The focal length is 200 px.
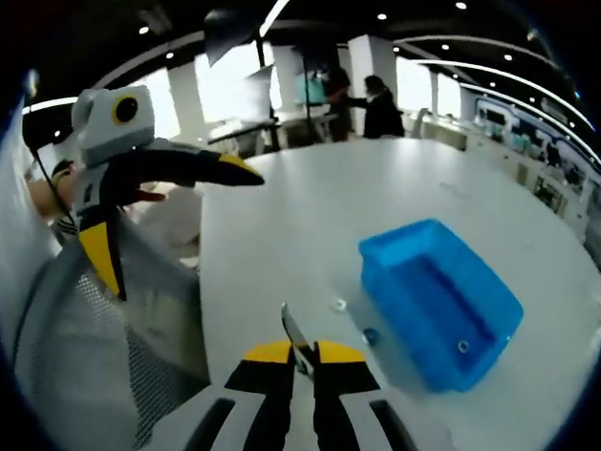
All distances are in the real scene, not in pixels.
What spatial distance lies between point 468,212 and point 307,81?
173.3 cm

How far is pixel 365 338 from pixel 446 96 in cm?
578.0

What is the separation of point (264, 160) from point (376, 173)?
370 millimetres

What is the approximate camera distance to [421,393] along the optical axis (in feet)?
0.35

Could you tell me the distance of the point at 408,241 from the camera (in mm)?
217

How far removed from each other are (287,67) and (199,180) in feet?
13.59

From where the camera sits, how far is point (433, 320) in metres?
0.16

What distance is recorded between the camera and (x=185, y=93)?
274.8cm

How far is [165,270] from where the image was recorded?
20.0cm

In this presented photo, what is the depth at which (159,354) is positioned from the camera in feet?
0.42

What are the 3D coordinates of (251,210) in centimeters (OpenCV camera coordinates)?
(-9.2, -2.9, 37.5)

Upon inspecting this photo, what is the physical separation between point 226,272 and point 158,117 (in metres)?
4.25

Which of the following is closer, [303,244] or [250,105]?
[303,244]

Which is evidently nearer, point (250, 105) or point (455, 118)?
point (250, 105)

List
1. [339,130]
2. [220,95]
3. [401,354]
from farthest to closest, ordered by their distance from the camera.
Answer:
[220,95], [339,130], [401,354]

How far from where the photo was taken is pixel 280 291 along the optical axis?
0.719ft

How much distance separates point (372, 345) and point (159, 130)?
173.64 inches

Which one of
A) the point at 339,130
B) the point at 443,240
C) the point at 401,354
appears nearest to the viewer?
the point at 401,354

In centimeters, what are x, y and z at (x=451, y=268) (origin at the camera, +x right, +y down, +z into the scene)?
(18.4, 4.9, 19.3)

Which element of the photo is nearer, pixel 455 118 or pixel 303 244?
pixel 303 244

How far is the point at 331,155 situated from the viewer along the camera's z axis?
63.0cm

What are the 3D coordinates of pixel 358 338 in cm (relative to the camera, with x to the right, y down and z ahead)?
(5.6, 10.7, 16.5)

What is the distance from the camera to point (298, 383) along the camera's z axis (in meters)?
0.13
